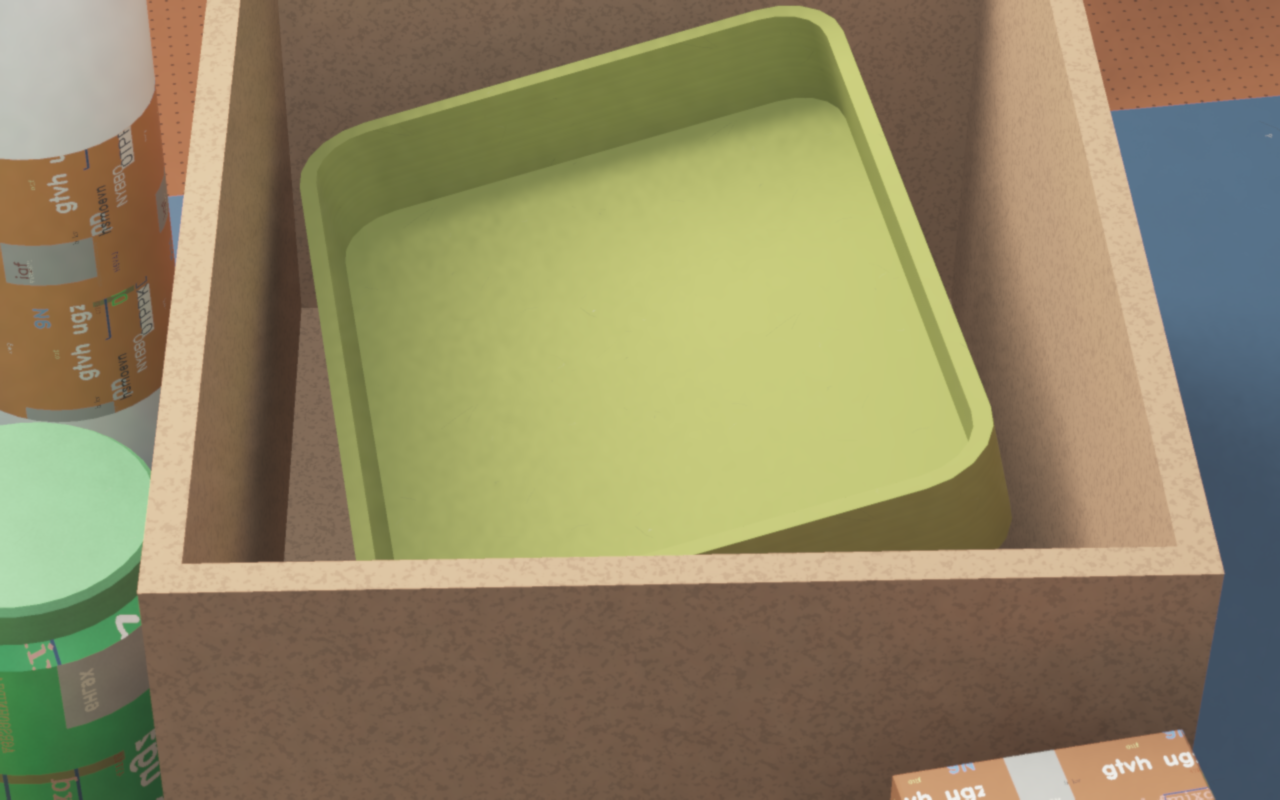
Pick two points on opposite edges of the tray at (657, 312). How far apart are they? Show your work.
True span ≈ 18.9 cm
Opposite edges: (326, 362), (936, 270)
Span in pixels = √((936 − 326)² + (362 − 270)²) = 617 px
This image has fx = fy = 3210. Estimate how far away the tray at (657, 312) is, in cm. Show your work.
Depth = focal length × true span / span in pixels = 3210 × 18.9 / 617 = 98.3 cm
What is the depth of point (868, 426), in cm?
96.2
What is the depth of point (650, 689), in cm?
79.0
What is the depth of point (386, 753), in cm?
80.2
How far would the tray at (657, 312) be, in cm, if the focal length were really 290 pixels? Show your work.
Depth = focal length × true span / span in pixels = 290 × 18.9 / 617 = 8.9 cm
